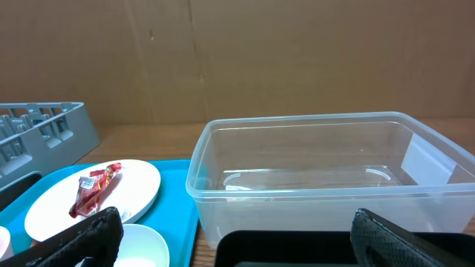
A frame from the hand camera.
**which way should the gripper go, right or left, to give the white plate located at <134, 188> more room?**
right

**Is the gripper to the right or left of the red wrapper located at <93, 184> in the image?**
right

